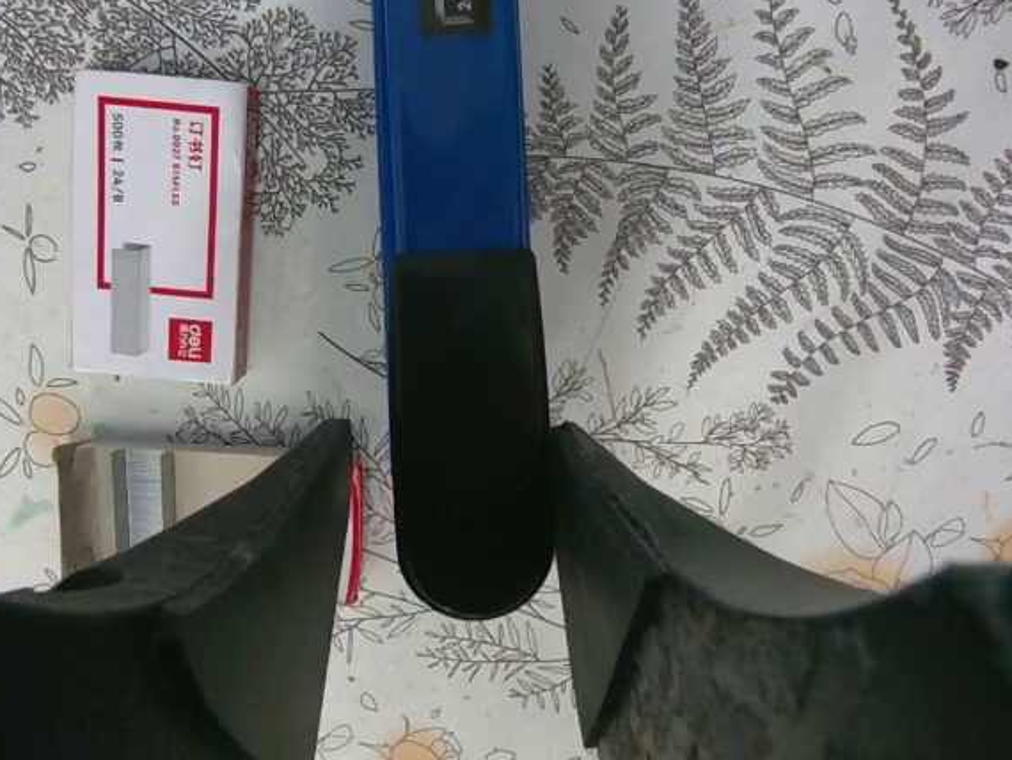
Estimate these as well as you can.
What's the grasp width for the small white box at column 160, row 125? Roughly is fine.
40 millimeters
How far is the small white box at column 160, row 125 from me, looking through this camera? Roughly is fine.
167 millimeters
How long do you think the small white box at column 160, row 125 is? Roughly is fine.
67 millimeters
